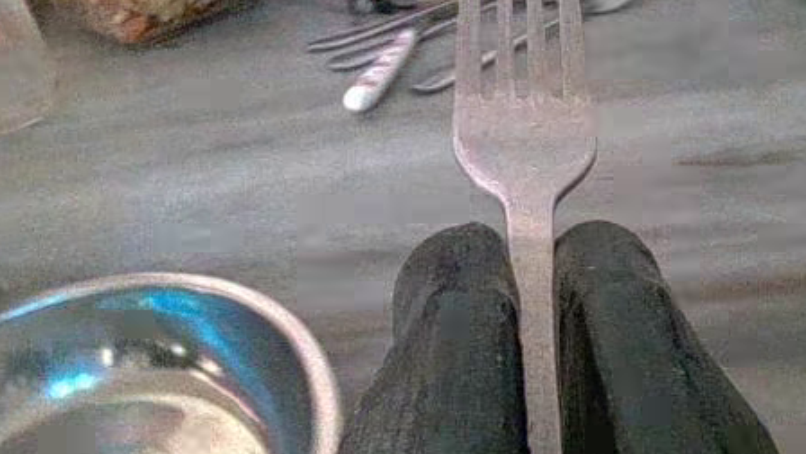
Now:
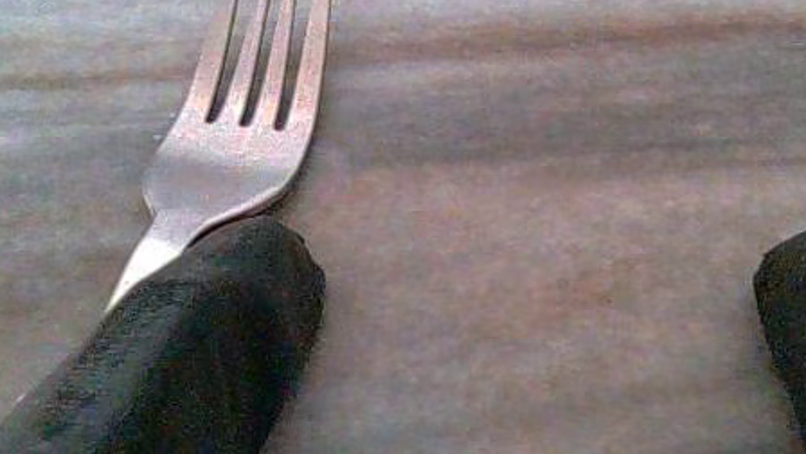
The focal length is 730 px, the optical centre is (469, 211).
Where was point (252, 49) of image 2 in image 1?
hidden
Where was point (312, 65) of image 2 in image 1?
hidden
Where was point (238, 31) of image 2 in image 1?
hidden
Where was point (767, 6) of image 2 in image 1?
out of view
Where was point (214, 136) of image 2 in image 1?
hidden
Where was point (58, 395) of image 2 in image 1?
on the gripper
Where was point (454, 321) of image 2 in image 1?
hidden
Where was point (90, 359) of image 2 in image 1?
on the gripper
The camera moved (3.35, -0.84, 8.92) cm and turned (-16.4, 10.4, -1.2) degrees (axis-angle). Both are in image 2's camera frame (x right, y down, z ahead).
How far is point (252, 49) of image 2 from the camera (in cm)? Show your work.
In image 1: hidden, so can't triangulate
Depth by eye ≈ 12.6 cm
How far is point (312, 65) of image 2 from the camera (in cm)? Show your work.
In image 1: hidden, so can't triangulate
Depth by eye ≈ 12.5 cm
